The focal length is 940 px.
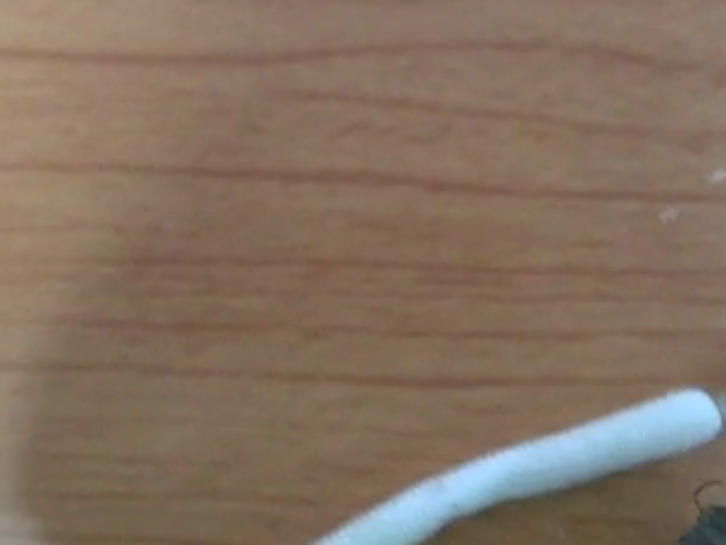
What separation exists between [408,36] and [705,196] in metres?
0.035

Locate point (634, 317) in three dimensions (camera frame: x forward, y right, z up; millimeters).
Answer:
(100, 28, -5)

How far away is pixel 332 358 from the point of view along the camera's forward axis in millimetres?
103

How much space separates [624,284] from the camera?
0.329 feet

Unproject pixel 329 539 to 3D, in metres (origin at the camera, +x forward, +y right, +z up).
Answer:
(0.104, -0.004, -0.029)

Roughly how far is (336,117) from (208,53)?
0.053 feet

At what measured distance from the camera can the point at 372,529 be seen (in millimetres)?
104

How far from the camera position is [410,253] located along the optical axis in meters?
0.102

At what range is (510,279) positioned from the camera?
0.101 m

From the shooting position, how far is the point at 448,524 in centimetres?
10.3

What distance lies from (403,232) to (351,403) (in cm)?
2.0

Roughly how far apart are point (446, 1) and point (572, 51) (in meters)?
0.014

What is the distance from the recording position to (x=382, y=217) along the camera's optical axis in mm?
102

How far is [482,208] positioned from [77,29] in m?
0.050

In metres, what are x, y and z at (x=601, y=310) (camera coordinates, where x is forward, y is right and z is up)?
(0.101, 0.025, -0.004)

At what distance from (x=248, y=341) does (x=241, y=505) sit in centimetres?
1.8

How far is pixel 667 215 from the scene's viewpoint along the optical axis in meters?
0.099

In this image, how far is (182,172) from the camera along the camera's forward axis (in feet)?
0.338
